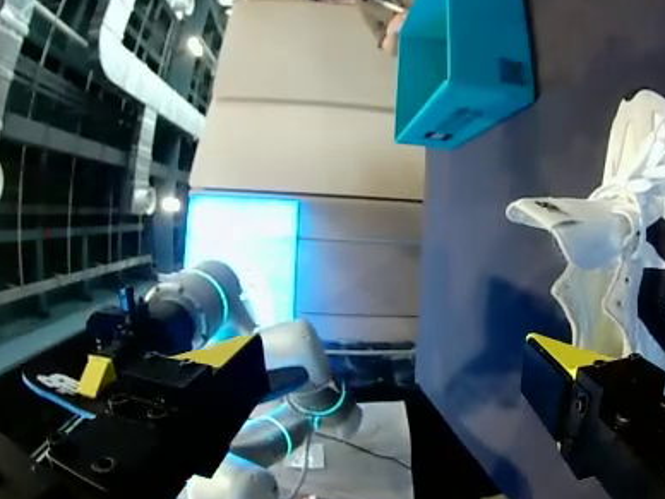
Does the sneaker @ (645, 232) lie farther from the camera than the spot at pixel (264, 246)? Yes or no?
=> No.
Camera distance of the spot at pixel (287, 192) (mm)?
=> Depth: 2102 millimetres.
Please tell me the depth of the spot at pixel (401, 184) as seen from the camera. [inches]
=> Maybe 84.5 inches.
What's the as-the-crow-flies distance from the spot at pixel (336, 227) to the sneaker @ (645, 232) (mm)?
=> About 1933 millimetres, straight-line.
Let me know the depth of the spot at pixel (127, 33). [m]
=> I'd say 4.022 metres.
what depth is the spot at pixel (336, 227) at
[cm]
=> 209.7 centimetres.
